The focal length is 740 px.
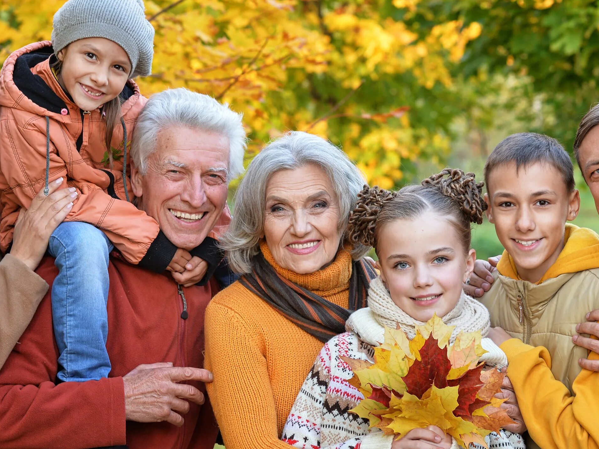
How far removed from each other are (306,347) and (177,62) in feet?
5.93

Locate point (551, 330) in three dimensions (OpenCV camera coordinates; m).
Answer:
(0.95, 0.40, 2.79)

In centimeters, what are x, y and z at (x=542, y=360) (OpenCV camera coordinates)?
(88, 49, 267)

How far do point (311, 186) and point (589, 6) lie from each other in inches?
143

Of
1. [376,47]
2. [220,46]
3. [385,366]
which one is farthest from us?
[376,47]

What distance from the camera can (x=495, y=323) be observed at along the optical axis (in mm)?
3074

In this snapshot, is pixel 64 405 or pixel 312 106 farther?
pixel 312 106

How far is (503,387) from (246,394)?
93 cm

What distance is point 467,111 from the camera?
8.59 m

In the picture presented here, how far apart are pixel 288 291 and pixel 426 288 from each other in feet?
1.87

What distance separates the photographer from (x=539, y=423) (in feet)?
8.51

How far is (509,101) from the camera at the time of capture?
34.0 ft

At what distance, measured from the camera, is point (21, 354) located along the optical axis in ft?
9.10

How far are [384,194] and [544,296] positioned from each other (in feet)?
2.37

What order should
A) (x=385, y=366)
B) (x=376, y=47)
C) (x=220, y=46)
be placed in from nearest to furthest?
(x=385, y=366), (x=220, y=46), (x=376, y=47)

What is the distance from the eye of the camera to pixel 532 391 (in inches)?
103

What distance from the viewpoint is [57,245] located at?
9.47 feet

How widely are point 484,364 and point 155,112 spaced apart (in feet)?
5.64

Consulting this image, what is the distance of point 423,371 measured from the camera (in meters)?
2.25

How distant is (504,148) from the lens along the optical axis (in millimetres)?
2933

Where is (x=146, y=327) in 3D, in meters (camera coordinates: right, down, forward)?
(-0.62, 0.41, 2.99)

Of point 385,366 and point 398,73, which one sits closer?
point 385,366

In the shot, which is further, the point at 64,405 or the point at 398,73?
the point at 398,73
